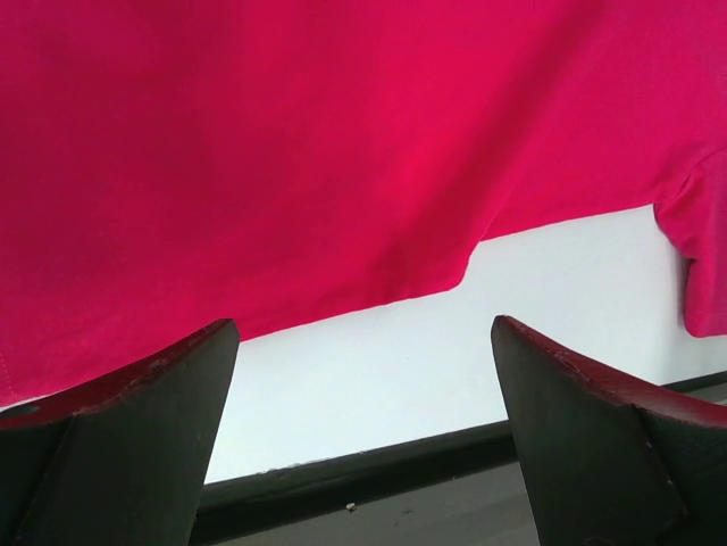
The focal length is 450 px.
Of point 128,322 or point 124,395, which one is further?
point 128,322

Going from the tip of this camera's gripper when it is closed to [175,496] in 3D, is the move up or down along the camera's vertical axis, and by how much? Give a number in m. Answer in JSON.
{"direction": "down", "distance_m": 0.034}

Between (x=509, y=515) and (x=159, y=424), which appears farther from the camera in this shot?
(x=509, y=515)

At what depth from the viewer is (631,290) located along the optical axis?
0.311 m

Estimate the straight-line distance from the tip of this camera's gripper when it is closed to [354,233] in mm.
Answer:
70

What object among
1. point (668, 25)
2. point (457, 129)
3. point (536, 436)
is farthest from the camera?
point (668, 25)

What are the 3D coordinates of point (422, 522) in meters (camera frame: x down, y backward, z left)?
(0.169, -0.297, -0.037)

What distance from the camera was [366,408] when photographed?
0.826 ft

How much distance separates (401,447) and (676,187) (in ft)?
0.813

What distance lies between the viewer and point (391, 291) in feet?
0.726

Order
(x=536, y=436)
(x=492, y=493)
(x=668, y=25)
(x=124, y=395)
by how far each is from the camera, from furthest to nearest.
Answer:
(x=492, y=493) → (x=668, y=25) → (x=536, y=436) → (x=124, y=395)

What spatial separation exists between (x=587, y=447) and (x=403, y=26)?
173 millimetres

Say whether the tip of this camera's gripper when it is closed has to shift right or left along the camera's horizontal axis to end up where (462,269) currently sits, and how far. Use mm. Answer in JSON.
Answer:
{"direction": "right", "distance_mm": 50}

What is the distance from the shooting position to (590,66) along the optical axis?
227mm

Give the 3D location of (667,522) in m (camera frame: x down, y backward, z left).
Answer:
(0.038, -0.066, -0.046)

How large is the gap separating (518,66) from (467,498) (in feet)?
0.904

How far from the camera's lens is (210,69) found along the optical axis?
0.540ft

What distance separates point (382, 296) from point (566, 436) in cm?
13.5

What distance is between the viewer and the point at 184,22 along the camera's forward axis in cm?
15.7

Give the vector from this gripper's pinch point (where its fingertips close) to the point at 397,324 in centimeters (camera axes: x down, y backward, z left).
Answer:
(1.0, -9.2, -1.8)

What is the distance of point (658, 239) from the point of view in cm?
30.7

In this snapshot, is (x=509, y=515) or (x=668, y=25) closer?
(x=668, y=25)

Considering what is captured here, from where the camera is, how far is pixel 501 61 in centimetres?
20.5

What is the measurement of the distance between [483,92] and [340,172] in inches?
3.09

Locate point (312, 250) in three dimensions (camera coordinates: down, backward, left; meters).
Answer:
(-0.011, -0.204, 0.025)

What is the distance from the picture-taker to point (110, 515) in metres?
0.076

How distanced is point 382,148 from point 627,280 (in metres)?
0.215
